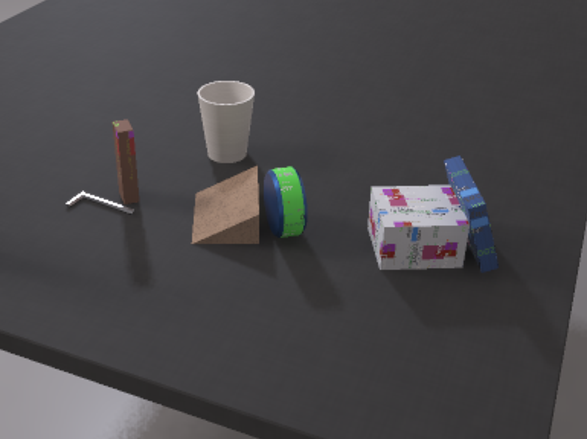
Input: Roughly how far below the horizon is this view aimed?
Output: ~34°.
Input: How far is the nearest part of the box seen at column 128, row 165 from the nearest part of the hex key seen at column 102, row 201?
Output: ~0.3 inches.
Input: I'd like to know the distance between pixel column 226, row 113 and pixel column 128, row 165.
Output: ~6.3 inches.
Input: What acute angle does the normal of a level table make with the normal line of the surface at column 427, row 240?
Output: ~90°.
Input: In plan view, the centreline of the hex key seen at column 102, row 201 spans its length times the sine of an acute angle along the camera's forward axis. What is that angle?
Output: ~28°.
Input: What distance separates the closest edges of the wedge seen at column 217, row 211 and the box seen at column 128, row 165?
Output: ~2.9 inches.
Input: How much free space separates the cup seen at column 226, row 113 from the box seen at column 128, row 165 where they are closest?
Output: ~4.7 inches.
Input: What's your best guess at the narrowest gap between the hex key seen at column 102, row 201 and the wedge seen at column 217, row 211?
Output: ~3.0 inches.
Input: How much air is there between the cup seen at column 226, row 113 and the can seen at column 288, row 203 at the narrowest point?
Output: ~5.3 inches.
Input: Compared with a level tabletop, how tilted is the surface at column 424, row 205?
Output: ~0°.
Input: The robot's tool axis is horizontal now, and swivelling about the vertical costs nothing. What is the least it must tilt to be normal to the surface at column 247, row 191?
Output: ~62°.
